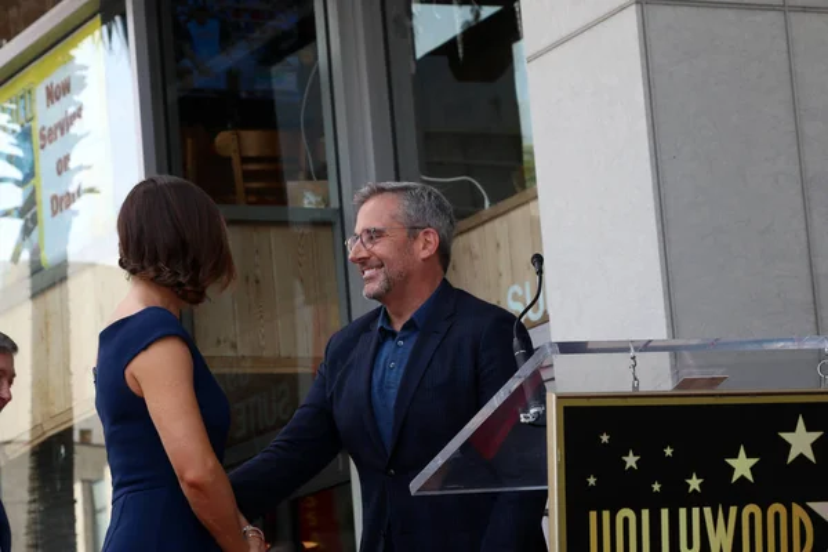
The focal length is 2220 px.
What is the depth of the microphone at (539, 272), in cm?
535.5
